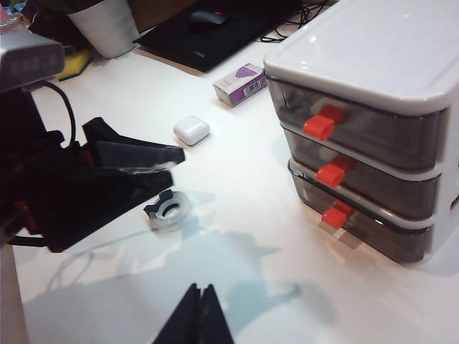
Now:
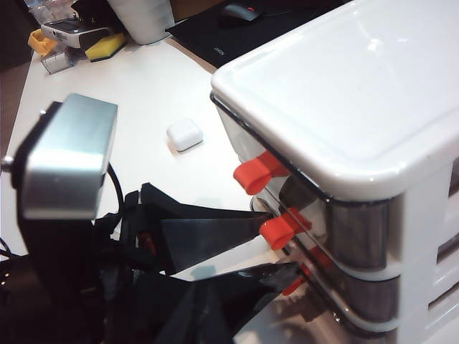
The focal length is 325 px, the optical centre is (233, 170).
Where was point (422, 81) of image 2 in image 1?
[435, 40]
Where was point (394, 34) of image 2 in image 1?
[399, 14]
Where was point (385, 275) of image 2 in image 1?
[432, 174]
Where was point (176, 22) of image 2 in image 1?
[140, 33]
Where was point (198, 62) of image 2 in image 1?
[177, 67]
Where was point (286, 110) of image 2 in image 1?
[346, 72]
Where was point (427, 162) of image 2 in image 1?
out of view
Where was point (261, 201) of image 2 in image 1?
[299, 162]
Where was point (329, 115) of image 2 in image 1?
[382, 69]
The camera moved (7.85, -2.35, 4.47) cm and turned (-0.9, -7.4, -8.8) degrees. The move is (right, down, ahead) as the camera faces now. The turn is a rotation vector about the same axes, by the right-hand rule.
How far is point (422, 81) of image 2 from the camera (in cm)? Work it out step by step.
In image 1: (435, 40)
Lens distortion: small
Corrected for the turn = (435, 40) rotated by (0.9, 7.4, 8.8) degrees = (521, 60)
Shift in x = 521 − 422 = 99 px
Pixels from centre = 521 − 233 = 288 px
Depth = (focal length × move right − pixels from centre × move ahead) / shift = (325 × 7.85 − 288 × 4.47) / 99 = (2551.25 − 1287.36) / 99 = 1263.89 / 99 = 12.8 cm
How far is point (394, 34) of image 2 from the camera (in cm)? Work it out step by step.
In image 1: (399, 14)
Lens distortion: small
Corrected for the turn = (399, 14) rotated by (0.9, 7.4, 8.8) degrees = (483, 27)
Shift in x = 483 − 394 = 89 px
Pixels from centre = 483 − 233 = 250 px
Depth = (focal length × move right − pixels from centre × move ahead) / shift = (325 × 7.85 − 250 × 4.47) / 89 = (2551.25 − 1117.5) / 89 = 1433.75 / 89 = 16.1 cm
